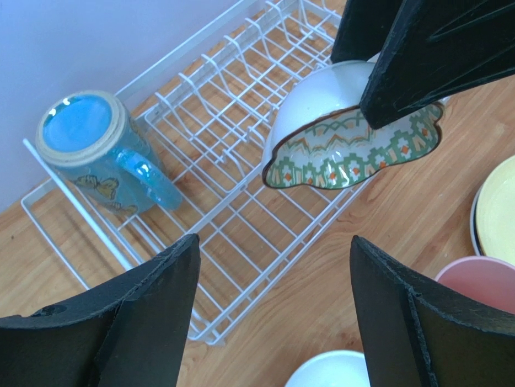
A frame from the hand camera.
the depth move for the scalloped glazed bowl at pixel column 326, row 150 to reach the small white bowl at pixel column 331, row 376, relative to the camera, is farther
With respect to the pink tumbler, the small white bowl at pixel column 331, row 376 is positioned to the left in the frame.
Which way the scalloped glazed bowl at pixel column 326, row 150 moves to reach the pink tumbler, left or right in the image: right.
